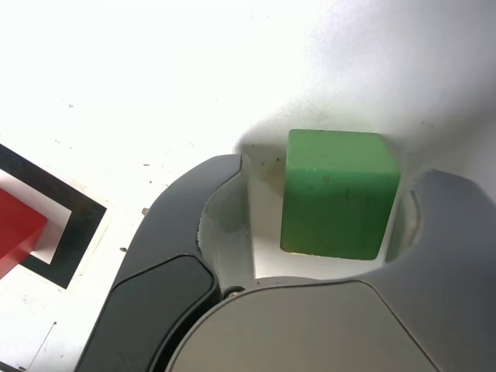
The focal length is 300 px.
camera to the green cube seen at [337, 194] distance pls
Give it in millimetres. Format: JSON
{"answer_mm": 105}
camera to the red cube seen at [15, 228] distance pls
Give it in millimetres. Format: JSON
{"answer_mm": 179}
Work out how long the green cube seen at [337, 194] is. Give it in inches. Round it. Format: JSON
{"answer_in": 2}
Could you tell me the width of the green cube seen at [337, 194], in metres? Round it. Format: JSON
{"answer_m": 0.04}
